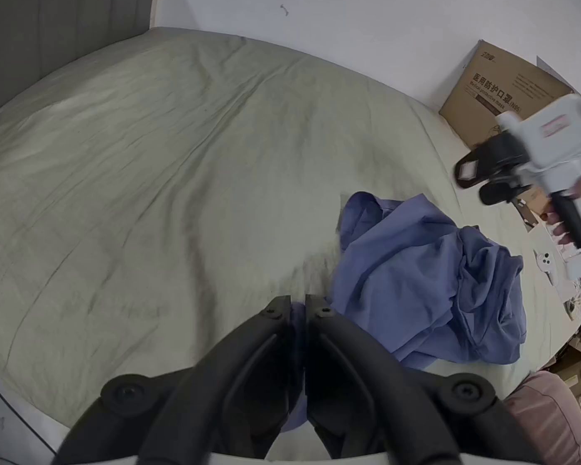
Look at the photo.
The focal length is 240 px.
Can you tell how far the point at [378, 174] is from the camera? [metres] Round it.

0.36

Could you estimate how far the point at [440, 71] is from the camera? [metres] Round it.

0.81

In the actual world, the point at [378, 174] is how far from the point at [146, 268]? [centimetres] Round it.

35

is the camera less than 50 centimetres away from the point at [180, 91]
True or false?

True

